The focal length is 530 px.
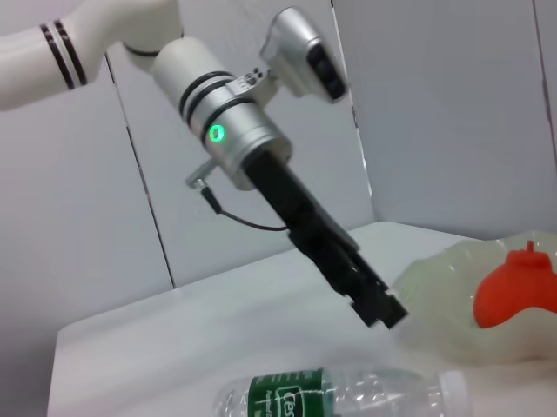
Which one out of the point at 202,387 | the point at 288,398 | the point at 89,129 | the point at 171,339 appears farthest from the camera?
the point at 89,129

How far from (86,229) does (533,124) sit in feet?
2.245

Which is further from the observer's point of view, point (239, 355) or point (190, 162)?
point (190, 162)

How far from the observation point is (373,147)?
3.347ft

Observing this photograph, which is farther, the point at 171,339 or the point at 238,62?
the point at 238,62

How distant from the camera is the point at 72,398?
0.590m

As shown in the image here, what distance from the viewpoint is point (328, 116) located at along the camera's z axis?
1007 millimetres

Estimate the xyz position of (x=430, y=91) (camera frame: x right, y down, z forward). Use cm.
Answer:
(22.9, -18.6, 83.3)

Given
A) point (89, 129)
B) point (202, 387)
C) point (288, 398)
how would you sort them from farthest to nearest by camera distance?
point (89, 129)
point (202, 387)
point (288, 398)

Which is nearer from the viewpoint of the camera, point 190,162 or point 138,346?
point 138,346

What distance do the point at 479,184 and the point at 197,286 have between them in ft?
1.608

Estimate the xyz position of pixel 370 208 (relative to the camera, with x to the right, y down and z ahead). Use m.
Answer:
(0.175, -0.002, 1.073)

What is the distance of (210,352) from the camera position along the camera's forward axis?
2.060 feet

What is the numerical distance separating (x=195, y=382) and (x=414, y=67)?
1.923 ft

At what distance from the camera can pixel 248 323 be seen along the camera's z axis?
0.689m

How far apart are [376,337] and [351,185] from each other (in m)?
0.520

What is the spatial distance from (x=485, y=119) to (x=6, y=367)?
0.824 metres

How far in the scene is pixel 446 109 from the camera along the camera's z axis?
0.813 metres

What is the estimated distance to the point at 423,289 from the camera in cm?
55.8

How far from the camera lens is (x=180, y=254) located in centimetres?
93.7

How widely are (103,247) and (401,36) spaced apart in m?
0.598

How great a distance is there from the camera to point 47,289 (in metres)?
0.856

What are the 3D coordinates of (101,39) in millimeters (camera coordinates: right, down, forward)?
(-149, -139, 434)
